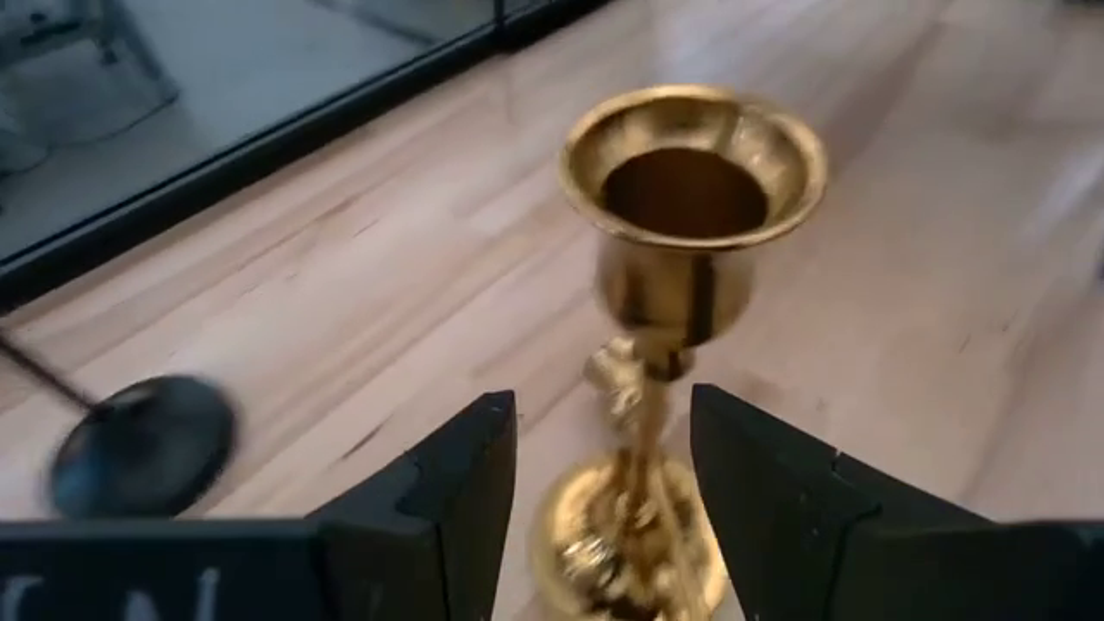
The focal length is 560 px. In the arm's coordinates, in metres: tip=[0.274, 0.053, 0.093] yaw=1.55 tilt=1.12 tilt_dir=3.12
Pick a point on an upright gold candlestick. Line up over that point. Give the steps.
Upright gold candlestick: at (685, 190)
Spot straight below the gripper: (608, 413)
Offset right in the image ~ 0.008 m
Offset up in the image ~ 0.006 m
Image right, in the arm's axes = (cos(yaw), sin(yaw)) = (cos(1.55), sin(1.55)) = (0.021, 1.000)
Image up, in the arm's axes = (-sin(yaw), cos(yaw)) = (-1.000, 0.021)
Move = offset right * image right + offset up * image up = 0.008 * (0.021, 1.000) + 0.006 * (-1.000, 0.021) = (-0.006, 0.008) m
New position = tip + move = (0.274, 0.053) + (-0.006, 0.008) = (0.268, 0.061) m
Distance to move = sqrt((-0.006)**2 + 0.008**2) = 0.010 m
Lined up before the move (within 0.02 m)? 0.010 < 0.02, so yes
